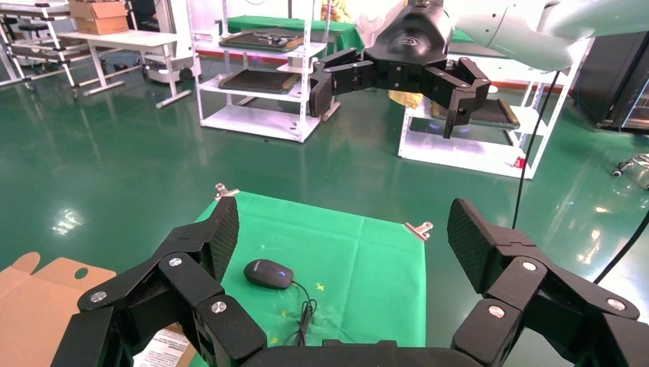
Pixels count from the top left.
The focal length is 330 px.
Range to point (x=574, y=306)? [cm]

9.4 centimetres

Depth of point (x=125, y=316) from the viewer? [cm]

9.3 centimetres

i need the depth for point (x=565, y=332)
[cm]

9.6 centimetres

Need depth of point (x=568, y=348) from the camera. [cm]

9.7 centimetres

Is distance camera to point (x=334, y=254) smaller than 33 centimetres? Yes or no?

no

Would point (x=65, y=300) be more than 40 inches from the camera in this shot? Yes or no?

no

